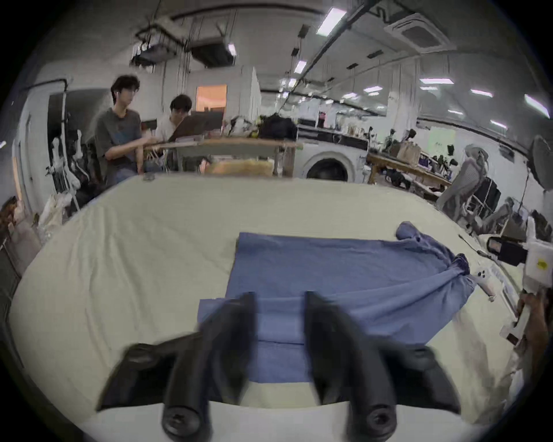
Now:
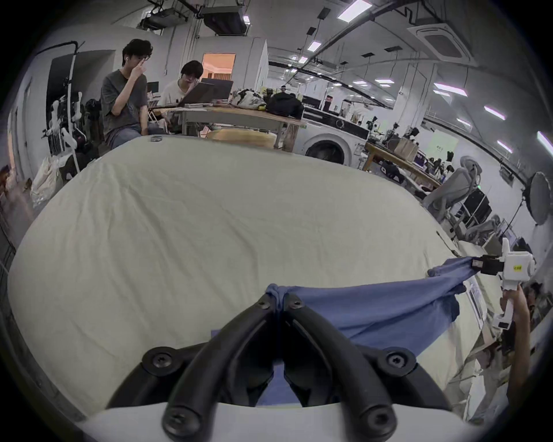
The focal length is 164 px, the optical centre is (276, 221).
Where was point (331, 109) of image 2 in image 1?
[326, 126]
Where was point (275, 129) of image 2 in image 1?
[272, 154]
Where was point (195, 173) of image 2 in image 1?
[183, 214]
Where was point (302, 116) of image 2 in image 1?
[297, 136]
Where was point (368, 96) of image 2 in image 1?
[360, 108]
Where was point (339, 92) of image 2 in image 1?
[332, 109]
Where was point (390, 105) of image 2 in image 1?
[383, 112]
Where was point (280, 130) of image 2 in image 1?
[277, 155]
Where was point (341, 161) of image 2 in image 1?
[345, 178]
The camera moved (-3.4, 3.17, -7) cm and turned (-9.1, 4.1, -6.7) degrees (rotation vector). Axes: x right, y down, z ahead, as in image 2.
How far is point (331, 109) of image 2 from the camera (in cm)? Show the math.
Match in image 1: (326, 126)
Lens distortion: too large to triangulate
Estimated depth ~ 127.8 cm
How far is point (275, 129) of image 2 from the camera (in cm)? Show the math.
Match in image 1: (272, 154)
Lens distortion: too large to triangulate
Estimated depth ~ 108.0 cm
